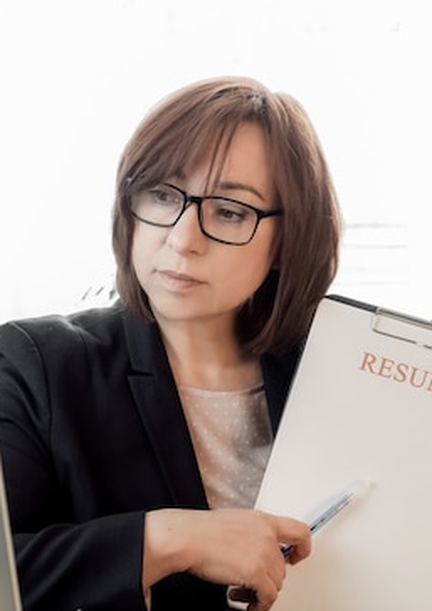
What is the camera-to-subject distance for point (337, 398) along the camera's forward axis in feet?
5.29

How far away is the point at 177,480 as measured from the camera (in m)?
1.69

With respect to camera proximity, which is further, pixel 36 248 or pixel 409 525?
pixel 36 248

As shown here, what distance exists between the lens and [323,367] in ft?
5.34

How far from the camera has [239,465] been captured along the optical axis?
1.83m

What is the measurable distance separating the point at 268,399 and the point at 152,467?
207mm

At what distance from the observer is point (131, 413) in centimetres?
173

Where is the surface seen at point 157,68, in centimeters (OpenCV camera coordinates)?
(-10, -42, 269)

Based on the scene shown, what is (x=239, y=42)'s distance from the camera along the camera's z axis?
2722mm

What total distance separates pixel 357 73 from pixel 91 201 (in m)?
0.54

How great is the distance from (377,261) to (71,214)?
1.85ft

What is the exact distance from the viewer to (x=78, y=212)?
8.74ft

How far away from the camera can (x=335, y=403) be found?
1.61 meters

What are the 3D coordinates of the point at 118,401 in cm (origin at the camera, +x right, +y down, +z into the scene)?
(-11, 11, 173)

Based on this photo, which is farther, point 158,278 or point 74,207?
point 74,207

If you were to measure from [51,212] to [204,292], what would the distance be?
942mm

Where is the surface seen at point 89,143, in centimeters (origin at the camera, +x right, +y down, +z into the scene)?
(-22, -29, 267)

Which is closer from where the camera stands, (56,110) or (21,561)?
(21,561)

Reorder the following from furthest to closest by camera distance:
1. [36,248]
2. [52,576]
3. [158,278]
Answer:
[36,248], [158,278], [52,576]

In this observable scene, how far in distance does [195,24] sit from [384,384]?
127 cm

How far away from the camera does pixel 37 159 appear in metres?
2.66

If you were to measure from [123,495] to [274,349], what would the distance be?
0.32 metres

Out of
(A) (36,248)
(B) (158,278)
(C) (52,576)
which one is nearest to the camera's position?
(C) (52,576)
